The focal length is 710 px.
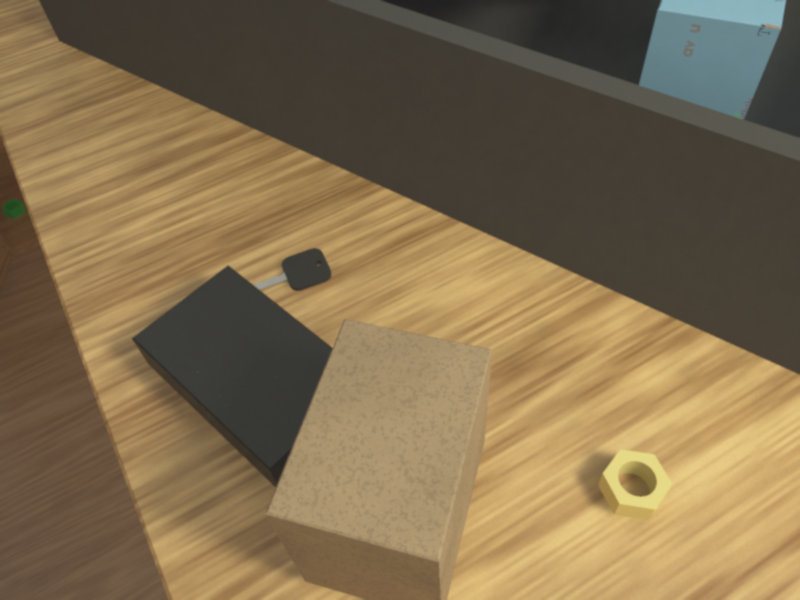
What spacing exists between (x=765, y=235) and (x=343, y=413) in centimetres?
19.8

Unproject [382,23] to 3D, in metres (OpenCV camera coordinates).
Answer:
(-0.009, -0.137, 0.352)

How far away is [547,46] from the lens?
52.4 centimetres

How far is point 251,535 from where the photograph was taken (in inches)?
12.62

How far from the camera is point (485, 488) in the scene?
0.327 meters

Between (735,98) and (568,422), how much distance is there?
0.210 metres

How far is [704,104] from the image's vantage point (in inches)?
16.04

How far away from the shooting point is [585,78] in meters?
0.312

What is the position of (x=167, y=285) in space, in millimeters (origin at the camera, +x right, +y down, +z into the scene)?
(-135, -8, 412)

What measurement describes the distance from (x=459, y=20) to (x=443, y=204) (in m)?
0.205

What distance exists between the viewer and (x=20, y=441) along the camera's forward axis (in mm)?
1280

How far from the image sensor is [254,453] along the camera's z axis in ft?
1.035

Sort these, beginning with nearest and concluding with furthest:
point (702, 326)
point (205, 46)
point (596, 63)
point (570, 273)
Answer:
point (702, 326) < point (570, 273) < point (205, 46) < point (596, 63)

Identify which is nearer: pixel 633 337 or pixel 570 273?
pixel 633 337

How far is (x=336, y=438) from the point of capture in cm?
25.5

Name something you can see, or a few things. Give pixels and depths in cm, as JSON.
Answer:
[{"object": "key", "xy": [301, 271], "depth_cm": 40.8}]

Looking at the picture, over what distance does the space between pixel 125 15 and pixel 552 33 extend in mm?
307

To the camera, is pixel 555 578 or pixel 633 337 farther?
pixel 633 337
